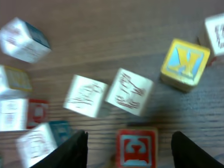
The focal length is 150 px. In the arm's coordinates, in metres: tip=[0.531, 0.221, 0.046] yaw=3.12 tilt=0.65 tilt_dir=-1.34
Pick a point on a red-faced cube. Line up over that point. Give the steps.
Red-faced cube: at (136, 149)
Where the gripper would land: (138, 135)
Error right in the picture ≈ -0.002 m
Error up in the picture ≈ -0.010 m
Picture right, in the arm's axes = (cos(yaw), sin(yaw)) = (cos(3.12), sin(3.12)) = (-1.000, 0.022)
Picture up, in the arm's axes = (-sin(yaw), cos(yaw)) = (-0.022, -1.000)
Move = error right * picture right + error up * picture up = -0.002 * (-1.000, 0.022) + (-0.010) * (-0.022, -1.000) = (0.002, 0.010) m
Target = tip + move = (0.531, 0.221) + (0.002, 0.010) = (0.533, 0.231) m
Distance to move = sqrt(0.002^2 + 0.010^2) = 0.010 m
Lined up before moving (within 0.02 m)? 0.010 < 0.02, so yes
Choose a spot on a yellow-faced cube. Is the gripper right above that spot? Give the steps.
Yellow-faced cube: at (185, 64)
Where the gripper would land: (138, 135)
Error right in the picture ≈ 0.037 m
Error up in the picture ≈ 0.053 m
Picture right, in the arm's axes = (cos(yaw), sin(yaw)) = (cos(3.12), sin(3.12)) = (-1.000, 0.022)
Picture up, in the arm's axes = (-sin(yaw), cos(yaw)) = (-0.022, -1.000)
Move = error right * picture right + error up * picture up = 0.037 * (-1.000, 0.022) + 0.053 * (-0.022, -1.000) = (-0.038, -0.052) m
Target = tip + move = (0.531, 0.221) + (-0.038, -0.052) = (0.493, 0.169) m
Distance to move = sqrt((-0.038)^2 + (-0.052)^2) = 0.064 m
Lined up (within 0.02 m)? 0.064 >= 0.02, so no
